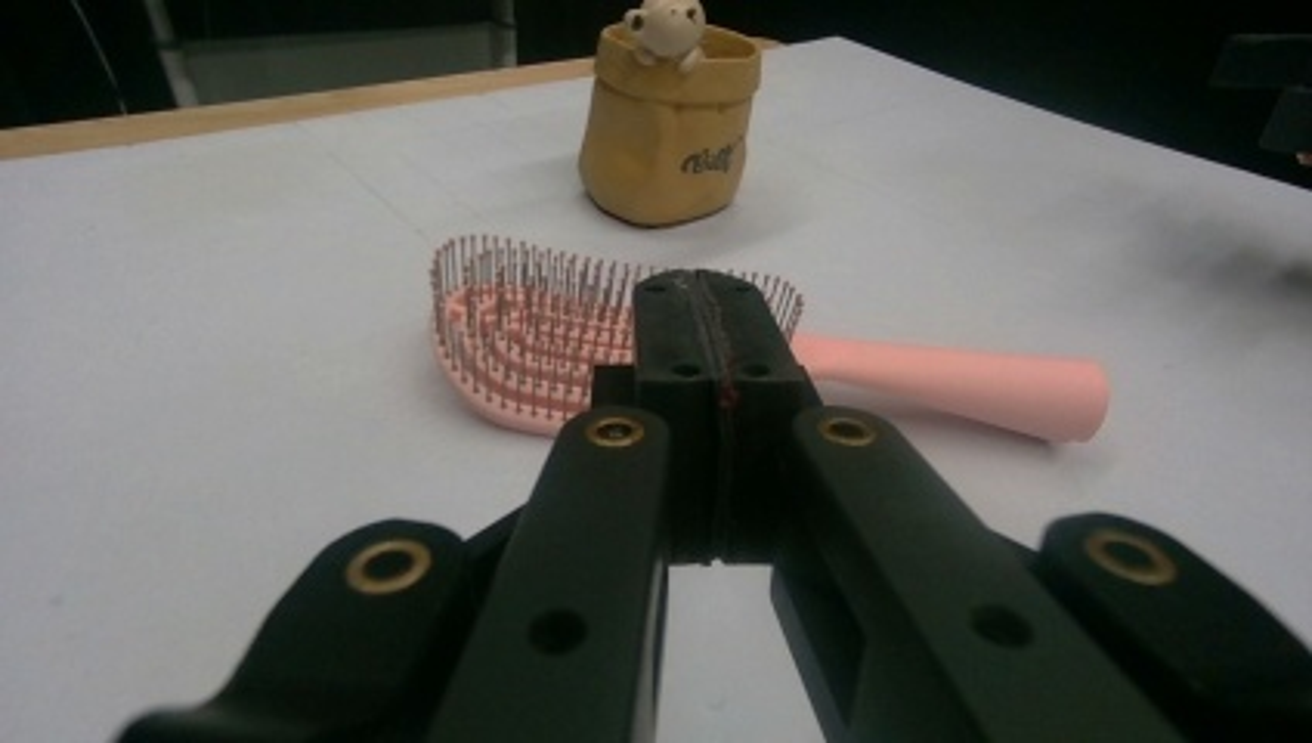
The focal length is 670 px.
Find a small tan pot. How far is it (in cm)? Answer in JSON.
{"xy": [663, 159], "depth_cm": 30.4}
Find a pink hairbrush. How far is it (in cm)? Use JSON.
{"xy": [530, 301], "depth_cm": 23.9}
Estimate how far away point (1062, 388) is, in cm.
21.8
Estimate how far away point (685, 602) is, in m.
0.173
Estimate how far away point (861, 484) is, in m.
0.069
